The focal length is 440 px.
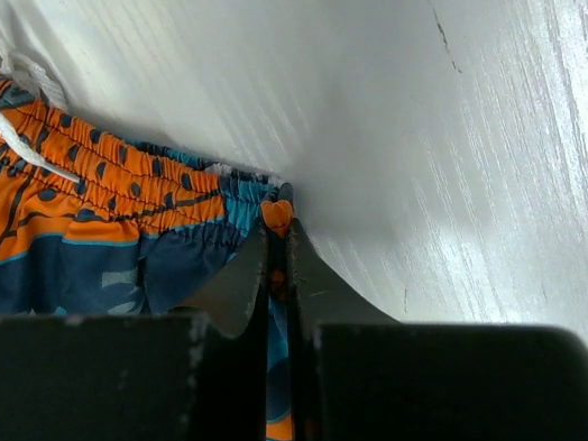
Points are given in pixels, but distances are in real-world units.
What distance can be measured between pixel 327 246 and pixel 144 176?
0.068 metres

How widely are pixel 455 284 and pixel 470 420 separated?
132 millimetres

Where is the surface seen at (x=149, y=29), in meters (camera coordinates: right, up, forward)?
(-0.047, 0.062, 0.142)

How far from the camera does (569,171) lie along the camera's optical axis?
12.5cm

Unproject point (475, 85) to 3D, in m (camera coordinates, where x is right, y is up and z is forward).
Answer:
(0.049, 0.037, 0.121)

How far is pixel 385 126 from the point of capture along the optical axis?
136mm

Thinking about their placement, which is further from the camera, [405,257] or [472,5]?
[405,257]

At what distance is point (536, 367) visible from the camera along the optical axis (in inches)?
1.42

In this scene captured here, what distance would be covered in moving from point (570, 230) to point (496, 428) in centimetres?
12.2

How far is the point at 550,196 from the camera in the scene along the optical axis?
0.131 meters

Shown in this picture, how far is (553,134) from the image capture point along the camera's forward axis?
12.1cm

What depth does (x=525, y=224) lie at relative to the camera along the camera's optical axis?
0.139m

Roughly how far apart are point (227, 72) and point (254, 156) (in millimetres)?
29

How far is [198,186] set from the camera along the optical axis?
0.137 metres

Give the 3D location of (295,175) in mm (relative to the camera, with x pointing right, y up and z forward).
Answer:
(0, 16, 154)

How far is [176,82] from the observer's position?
14.9 centimetres

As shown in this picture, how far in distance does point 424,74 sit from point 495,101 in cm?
2.0

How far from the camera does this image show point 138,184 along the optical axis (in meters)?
0.139

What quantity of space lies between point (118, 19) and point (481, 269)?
5.78 inches

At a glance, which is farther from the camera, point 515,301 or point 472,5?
point 515,301
